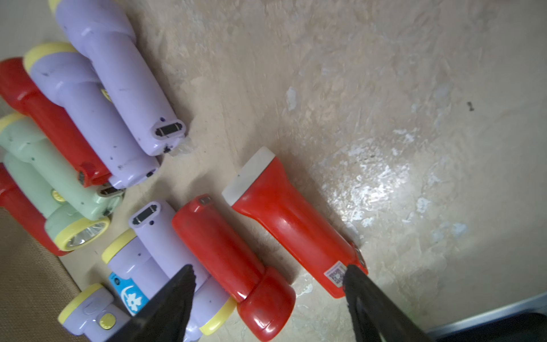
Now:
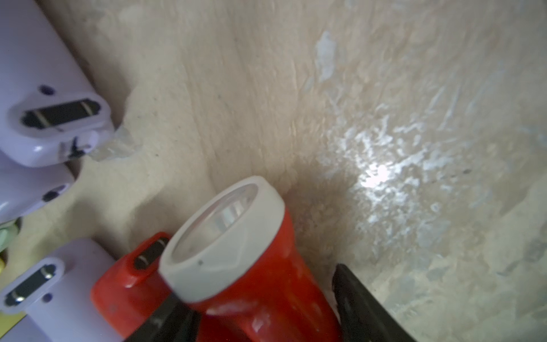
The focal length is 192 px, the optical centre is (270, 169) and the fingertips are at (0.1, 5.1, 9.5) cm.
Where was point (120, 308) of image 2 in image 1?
[188, 227]
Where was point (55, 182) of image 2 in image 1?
[153, 166]
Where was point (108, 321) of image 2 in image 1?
[180, 236]
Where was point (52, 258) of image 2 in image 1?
[155, 202]
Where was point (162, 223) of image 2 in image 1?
[205, 192]
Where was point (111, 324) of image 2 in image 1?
[182, 238]
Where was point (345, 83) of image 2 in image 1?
[302, 111]
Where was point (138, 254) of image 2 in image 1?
[199, 198]
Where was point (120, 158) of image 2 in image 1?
[185, 154]
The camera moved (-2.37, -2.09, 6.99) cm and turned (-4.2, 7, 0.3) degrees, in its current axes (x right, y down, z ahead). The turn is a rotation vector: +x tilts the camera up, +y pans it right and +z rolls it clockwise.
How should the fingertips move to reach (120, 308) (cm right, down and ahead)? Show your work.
Match in image 1: (188, 227)
Lens distortion: small
Corrected for the turn = (188, 227) rotated by (4.2, -7, -0.3) degrees = (161, 216)
Disparity in y = 216 - 308 = -92 px
Pixels from centre = 216 - 169 = 47 px
Depth = (focal length * move down - pixels from centre * move ahead) / disparity = (192 * (-2.09) - 47 * 6.99) / (-92) = (-401.28 - 328.53) / (-92) = -729.81 / (-92) = 7.9 cm
Right of the camera: about -6.2 cm
Down from the camera: about 5.4 cm
From the fingertips = (right, down, depth) - fingertips = (-6.2, 5.4, 7.9) - (0.1, 5.1, 9.5) = (-6.3, 0.3, -1.6) cm
Would closing now pinch that exact spot? no
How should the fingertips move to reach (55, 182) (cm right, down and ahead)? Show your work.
Match in image 1: (153, 166)
Lens distortion: small
Corrected for the turn = (153, 166) rotated by (4.2, -7, -0.3) degrees = (117, 152)
Disparity in x = 117 - 55 = 62 px
Pixels from centre = 117 - 270 = -153 px
Depth = (focal length * move right - pixels from centre * move ahead) / disparity = (192 * (-2.37) - (-153) * 6.99) / 62 = (-455.04 - (-1069.47)) / 62 = 614.43 / 62 = 9.9 cm
Right of the camera = (x - centre x) * depth / focal length = (55 - 270) * 9.9 / 192 = -11.1 cm
Down from the camera = (y - centre y) * depth / focal length = (182 - 169) * 9.9 / 192 = 0.7 cm
From the fingertips = (right, down, depth) - fingertips = (-11.1, 0.7, 9.9) - (0.1, 5.1, 9.5) = (-11.2, -4.4, 0.4) cm
Would closing now pinch that exact spot? no
